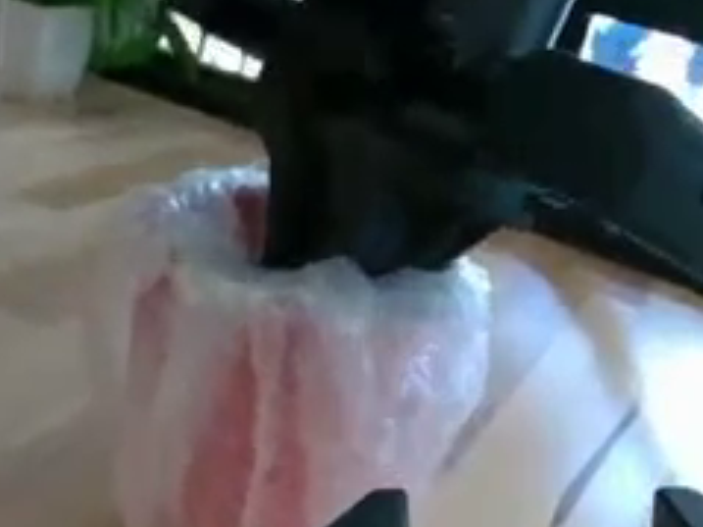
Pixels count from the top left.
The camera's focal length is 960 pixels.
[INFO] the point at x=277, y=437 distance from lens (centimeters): 25.0
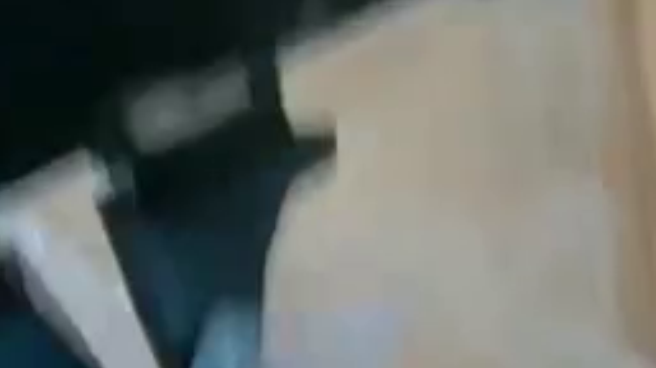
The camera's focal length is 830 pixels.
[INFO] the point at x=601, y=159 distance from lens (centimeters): 29.7
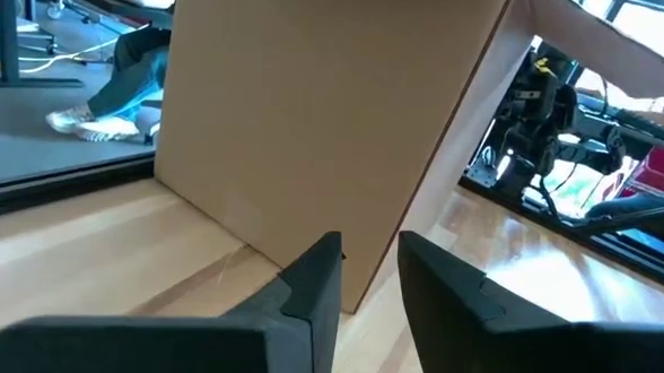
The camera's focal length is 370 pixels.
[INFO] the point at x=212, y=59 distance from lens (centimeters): 31.0
